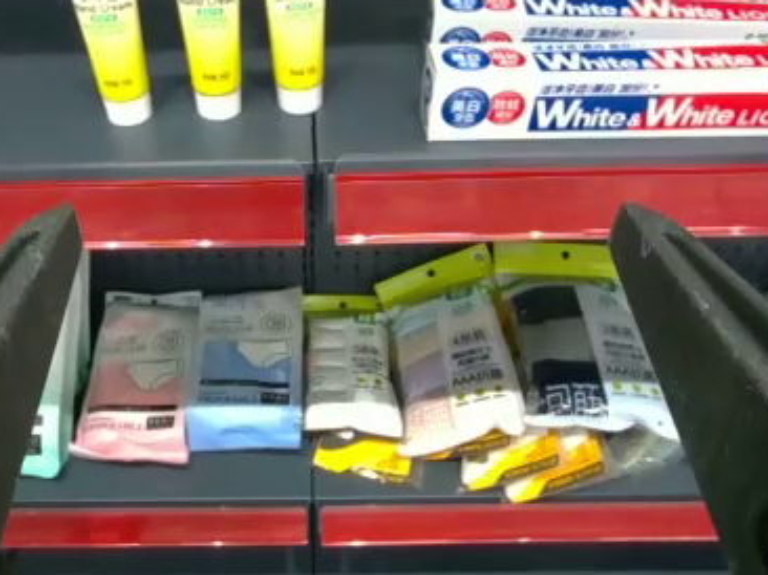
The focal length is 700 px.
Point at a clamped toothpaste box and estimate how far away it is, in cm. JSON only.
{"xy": [555, 91], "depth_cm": 37.2}
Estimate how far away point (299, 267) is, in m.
0.843
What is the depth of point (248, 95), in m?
0.441
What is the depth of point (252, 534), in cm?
69.9
